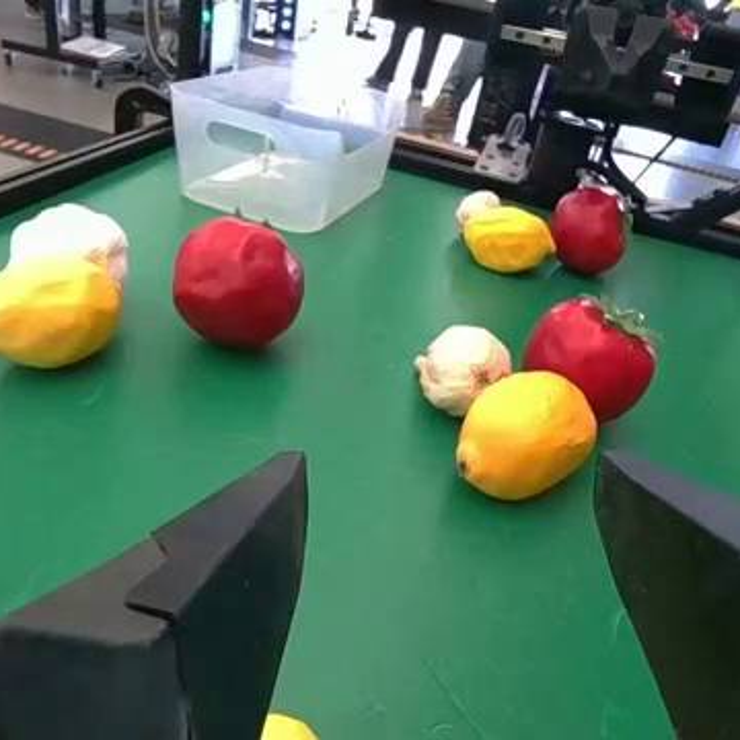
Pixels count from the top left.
**Question:** pos of the lemon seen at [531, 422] relative to cam, x right, y down, z forward, in centimeters
**Answer:** (6.0, 1.9, 28.8)

